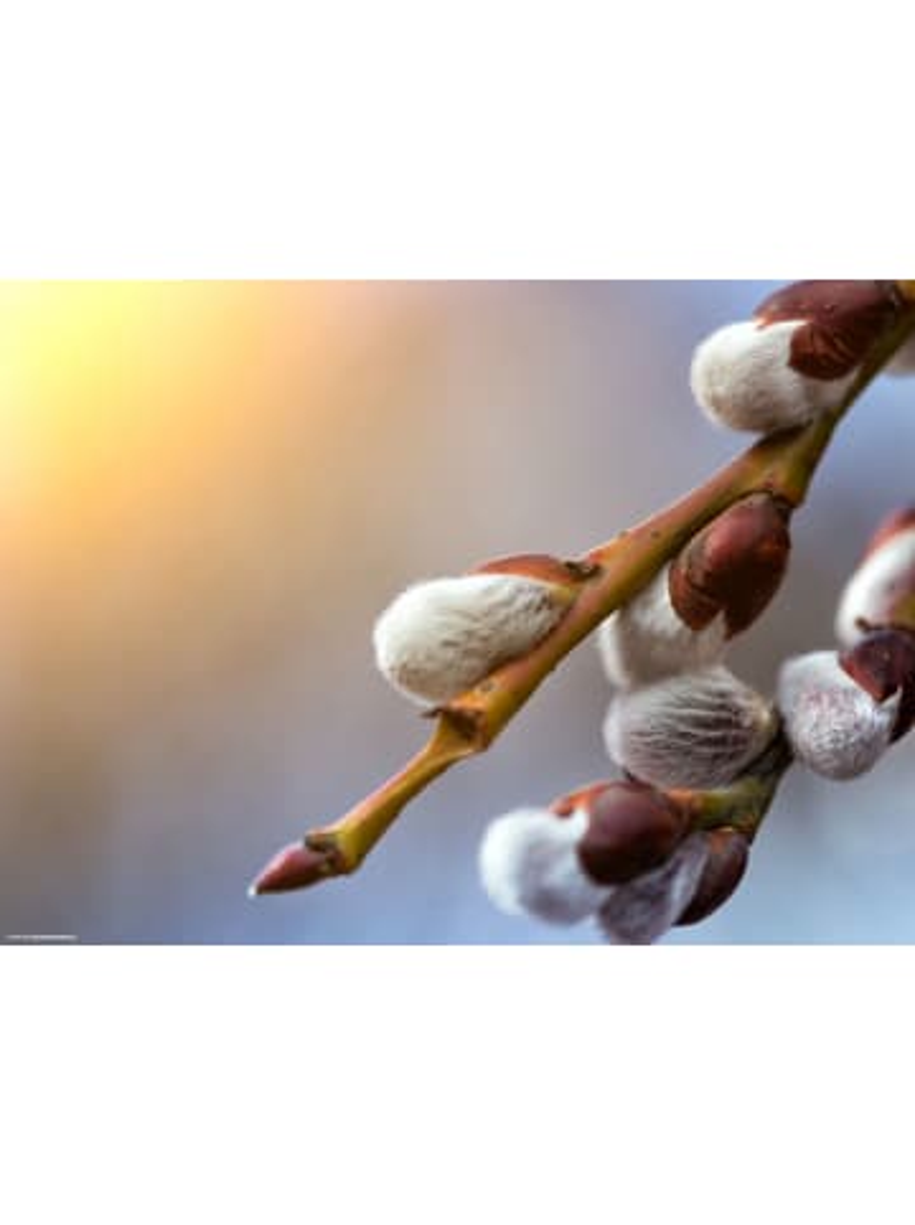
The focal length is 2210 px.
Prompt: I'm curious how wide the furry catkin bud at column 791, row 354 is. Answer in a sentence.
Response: To fit around the furry catkin bud at column 791, row 354, the fingers should spread 1.0 cm.

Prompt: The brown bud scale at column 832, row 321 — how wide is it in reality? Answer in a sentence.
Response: To grasp the brown bud scale at column 832, row 321, the gripper must open about 0.7 cm.

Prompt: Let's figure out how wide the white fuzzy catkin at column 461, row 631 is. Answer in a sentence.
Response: In reality, the white fuzzy catkin at column 461, row 631 is 0.8 cm wide.

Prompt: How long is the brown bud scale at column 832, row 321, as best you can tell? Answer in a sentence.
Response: Lengthwise, the brown bud scale at column 832, row 321 comes in at around 1.1 cm.

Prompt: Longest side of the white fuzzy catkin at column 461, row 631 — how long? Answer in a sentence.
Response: A ruler laid along the white fuzzy catkin at column 461, row 631 would read about 1.5 cm.

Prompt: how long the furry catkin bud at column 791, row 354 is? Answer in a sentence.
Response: End to end, the furry catkin bud at column 791, row 354 spans about 1.7 cm.

